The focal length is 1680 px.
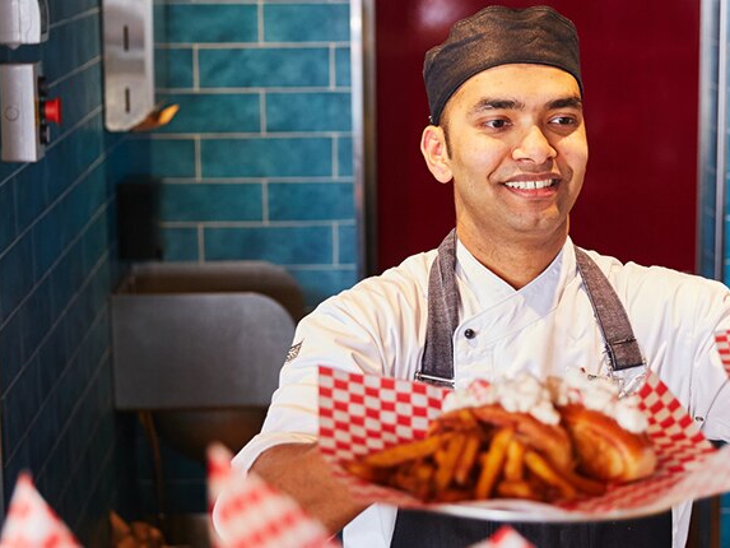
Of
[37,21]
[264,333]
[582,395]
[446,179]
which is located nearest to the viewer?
[582,395]

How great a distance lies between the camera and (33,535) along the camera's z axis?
138cm

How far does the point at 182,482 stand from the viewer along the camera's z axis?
4.91m

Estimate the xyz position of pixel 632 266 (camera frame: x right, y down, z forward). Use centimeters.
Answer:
(40, -1, 251)

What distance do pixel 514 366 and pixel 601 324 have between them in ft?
0.46

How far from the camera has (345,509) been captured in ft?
5.85

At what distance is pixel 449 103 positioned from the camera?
7.69 ft

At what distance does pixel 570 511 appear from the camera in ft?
4.90

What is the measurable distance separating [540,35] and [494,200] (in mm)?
232

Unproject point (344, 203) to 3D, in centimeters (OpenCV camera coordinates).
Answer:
(-6, -20, 470)

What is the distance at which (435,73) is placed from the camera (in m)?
2.39

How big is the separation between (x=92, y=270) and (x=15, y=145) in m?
1.00

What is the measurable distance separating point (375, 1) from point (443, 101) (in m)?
2.26

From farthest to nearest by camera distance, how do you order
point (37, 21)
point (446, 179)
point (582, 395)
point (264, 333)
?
1. point (264, 333)
2. point (37, 21)
3. point (446, 179)
4. point (582, 395)

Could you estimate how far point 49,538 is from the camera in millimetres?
1380

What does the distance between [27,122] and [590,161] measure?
1.91 meters

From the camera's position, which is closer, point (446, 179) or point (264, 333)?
point (446, 179)

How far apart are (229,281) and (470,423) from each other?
3100 millimetres

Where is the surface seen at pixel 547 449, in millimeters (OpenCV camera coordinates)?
(172, 166, 1585)

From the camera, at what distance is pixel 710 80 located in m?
4.55

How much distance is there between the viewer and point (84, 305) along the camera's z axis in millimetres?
3992

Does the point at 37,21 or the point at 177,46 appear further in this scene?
the point at 177,46

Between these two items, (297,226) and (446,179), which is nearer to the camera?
(446,179)
